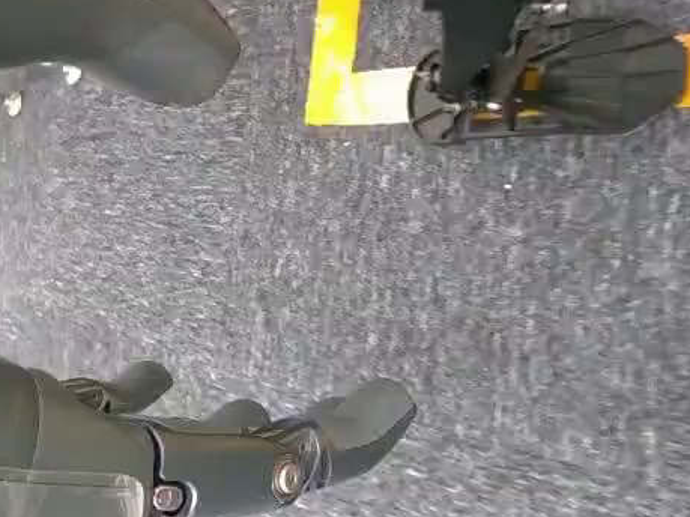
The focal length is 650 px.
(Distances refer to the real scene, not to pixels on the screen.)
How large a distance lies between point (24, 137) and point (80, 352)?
44.5 centimetres

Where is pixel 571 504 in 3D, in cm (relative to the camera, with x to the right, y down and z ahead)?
(18.8, 20.8, 59.4)

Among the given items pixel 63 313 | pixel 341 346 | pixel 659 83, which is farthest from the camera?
pixel 63 313

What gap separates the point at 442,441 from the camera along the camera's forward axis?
0.661 meters

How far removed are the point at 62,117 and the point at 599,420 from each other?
0.943 m

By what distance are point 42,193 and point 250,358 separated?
0.570 meters

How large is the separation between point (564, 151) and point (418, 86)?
159mm

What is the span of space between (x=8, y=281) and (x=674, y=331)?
3.501 feet

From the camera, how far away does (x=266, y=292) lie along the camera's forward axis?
79.6 cm

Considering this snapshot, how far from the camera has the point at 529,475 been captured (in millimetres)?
613

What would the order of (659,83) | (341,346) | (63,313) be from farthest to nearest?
(63,313) > (341,346) > (659,83)

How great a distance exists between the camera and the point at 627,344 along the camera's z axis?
22.77 inches

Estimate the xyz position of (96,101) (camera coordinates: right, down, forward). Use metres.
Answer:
(-0.412, -0.262, 1.025)

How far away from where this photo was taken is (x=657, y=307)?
22.34 inches

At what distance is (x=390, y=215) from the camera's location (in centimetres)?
70.7

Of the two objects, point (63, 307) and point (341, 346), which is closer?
point (341, 346)

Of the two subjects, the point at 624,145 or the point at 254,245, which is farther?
the point at 254,245

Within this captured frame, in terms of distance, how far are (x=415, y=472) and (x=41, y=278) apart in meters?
0.752

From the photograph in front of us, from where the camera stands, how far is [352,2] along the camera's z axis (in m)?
0.750

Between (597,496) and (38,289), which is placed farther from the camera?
(38,289)

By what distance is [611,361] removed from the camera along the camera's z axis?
584 mm

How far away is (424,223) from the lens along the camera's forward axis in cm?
68.5

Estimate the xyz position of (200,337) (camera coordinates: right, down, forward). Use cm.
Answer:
(-19.4, 10.5, 85.3)
